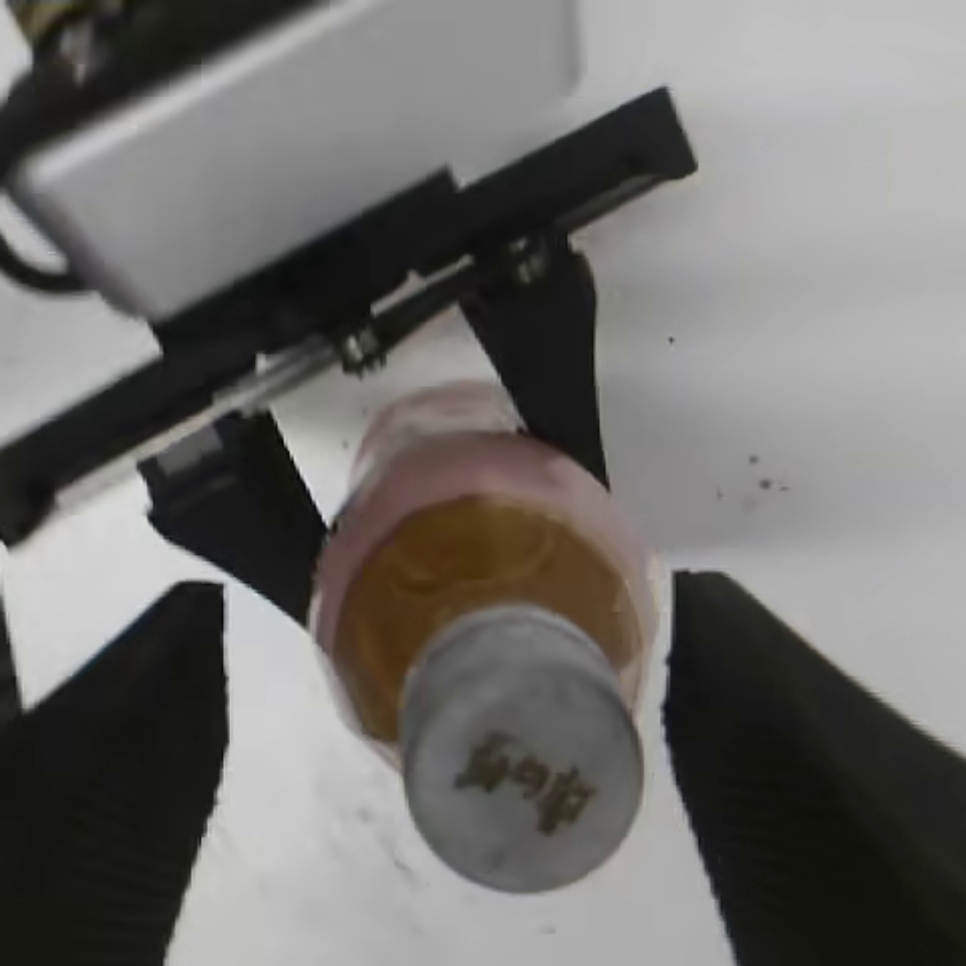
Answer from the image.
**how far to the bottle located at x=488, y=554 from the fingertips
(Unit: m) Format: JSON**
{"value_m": 0.025}

